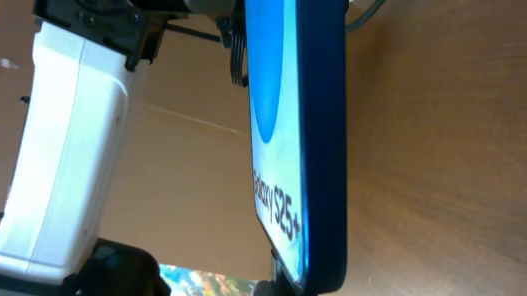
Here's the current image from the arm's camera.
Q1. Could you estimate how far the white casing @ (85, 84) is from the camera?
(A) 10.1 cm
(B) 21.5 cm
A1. B

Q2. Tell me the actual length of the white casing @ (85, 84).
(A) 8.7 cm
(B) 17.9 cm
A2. B

